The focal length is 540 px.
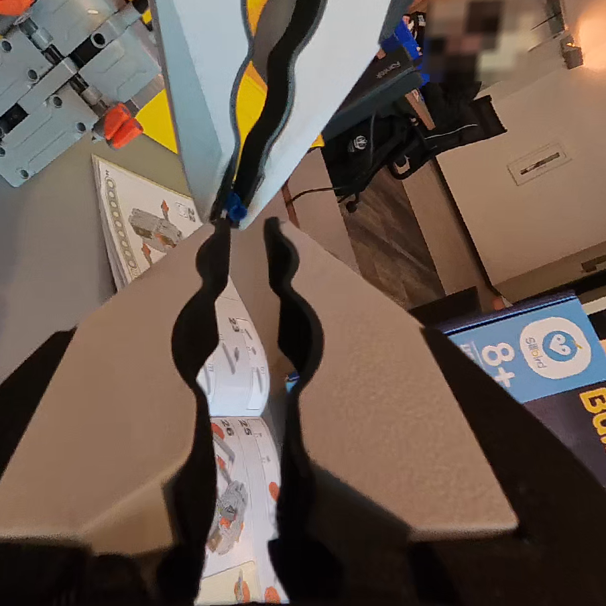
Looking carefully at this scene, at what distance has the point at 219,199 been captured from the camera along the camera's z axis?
0.493ft

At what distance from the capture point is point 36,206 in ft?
0.969

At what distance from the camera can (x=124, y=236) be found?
0.343 metres

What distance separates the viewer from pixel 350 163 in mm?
2780

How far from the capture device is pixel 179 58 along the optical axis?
0.420ft

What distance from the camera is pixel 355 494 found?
70 millimetres

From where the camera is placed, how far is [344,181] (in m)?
2.839

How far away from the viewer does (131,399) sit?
0.081 metres
